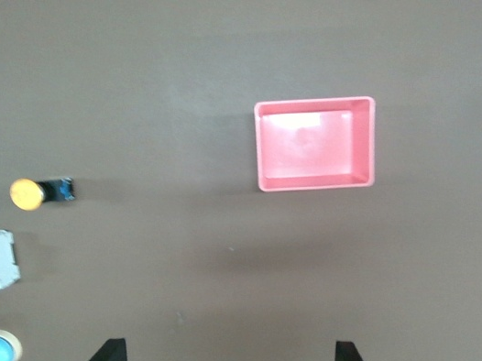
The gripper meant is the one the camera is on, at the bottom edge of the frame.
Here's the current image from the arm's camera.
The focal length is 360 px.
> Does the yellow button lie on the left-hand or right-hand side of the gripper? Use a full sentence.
In the photo, the yellow button is found to the left of the gripper.
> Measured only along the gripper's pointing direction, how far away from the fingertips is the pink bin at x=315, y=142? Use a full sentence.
Along the gripper's pointing direction, the pink bin lies ahead of the fingertips by 35.7 centimetres.
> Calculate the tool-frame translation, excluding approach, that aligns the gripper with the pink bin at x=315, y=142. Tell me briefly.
Go 9.6 centimetres to the right and 13.1 centimetres up.
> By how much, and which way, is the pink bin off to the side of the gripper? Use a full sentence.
Measured left/right from the fingertips, the pink bin sits 9.6 centimetres to the right.
